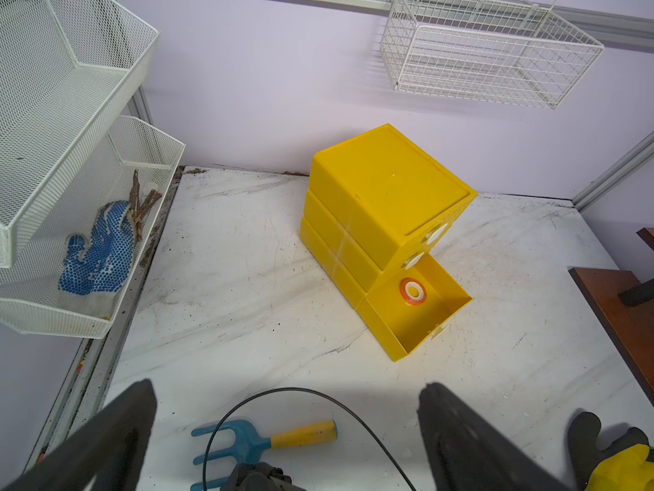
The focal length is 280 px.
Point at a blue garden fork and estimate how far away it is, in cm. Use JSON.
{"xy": [249, 447], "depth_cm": 41.1}
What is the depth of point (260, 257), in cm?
60.5
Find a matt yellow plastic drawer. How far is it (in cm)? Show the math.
Pixel: (393, 197)
Opposite edges: (346, 141), (436, 240)
Apparent size = √((436 − 346)² + (240 − 141)²) = 134 px
Actual size ≈ 21.5 cm
Depth = focal length × actual size ÷ apparent size = 280 × 21.5 ÷ 134 = 44.9 cm
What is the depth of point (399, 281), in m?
0.595
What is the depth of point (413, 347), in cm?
46.4
